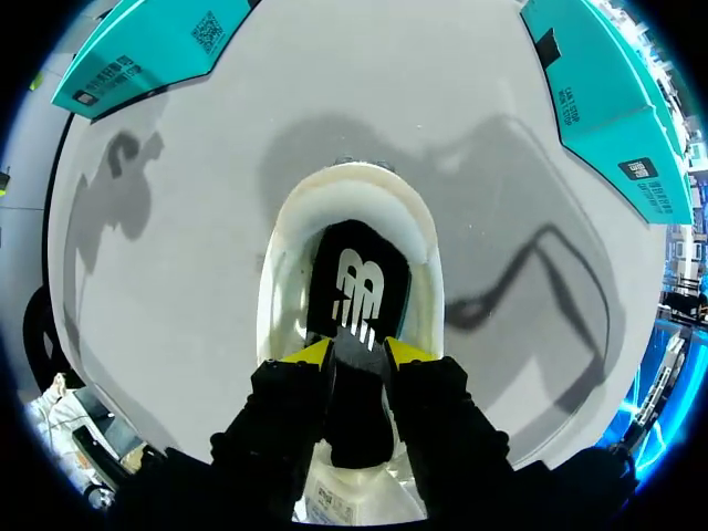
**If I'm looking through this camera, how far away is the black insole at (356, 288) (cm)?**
12.7 centimetres

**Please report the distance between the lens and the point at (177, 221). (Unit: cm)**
17.0 centimetres

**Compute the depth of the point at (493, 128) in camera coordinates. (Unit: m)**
0.168 metres

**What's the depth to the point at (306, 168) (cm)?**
17.0 centimetres

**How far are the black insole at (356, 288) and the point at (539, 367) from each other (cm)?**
23.8 centimetres

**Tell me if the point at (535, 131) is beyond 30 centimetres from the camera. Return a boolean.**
False

